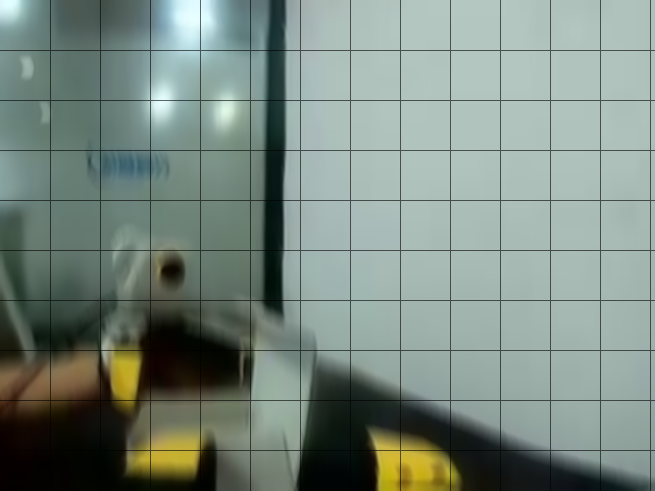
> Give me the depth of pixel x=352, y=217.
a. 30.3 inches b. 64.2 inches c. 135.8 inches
a
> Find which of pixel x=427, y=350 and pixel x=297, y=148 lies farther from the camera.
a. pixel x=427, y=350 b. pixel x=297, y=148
b
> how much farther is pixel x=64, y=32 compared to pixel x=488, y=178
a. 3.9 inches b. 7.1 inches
b
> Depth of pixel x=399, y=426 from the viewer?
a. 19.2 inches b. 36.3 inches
a
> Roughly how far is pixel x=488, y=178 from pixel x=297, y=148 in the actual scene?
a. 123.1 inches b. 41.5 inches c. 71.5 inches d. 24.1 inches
d
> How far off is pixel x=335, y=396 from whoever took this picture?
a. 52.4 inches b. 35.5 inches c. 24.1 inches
c
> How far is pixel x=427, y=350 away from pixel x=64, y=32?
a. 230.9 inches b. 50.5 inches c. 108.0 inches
b
